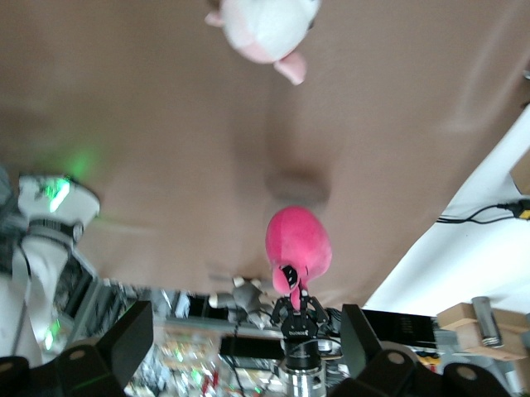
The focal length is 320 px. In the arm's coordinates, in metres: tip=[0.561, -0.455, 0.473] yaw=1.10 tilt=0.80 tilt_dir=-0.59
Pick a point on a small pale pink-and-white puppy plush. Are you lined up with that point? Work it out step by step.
Small pale pink-and-white puppy plush: at (266, 31)
Where the gripper would land if it went straight down: (288, 37)
Error right in the picture ≈ -0.026 m
Error up in the picture ≈ 0.011 m
Picture right, in the arm's axes = (cos(yaw), sin(yaw)) = (cos(1.10), sin(1.10)) = (0.454, 0.891)
Picture up, in the arm's axes = (-sin(yaw), cos(yaw)) = (-0.891, 0.454)
Move = error right × picture right + error up × picture up = -0.026 × (0.454, 0.891) + 0.011 × (-0.891, 0.454) = (-0.022, -0.018) m
Goal = tip + move = (0.561, -0.455) + (-0.022, -0.018) = (0.539, -0.473) m
Distance to move = √((-0.022)² + (-0.018)²) = 0.028 m
Lined up (within 0.02 m)? 0.028 ≥ 0.02, so no
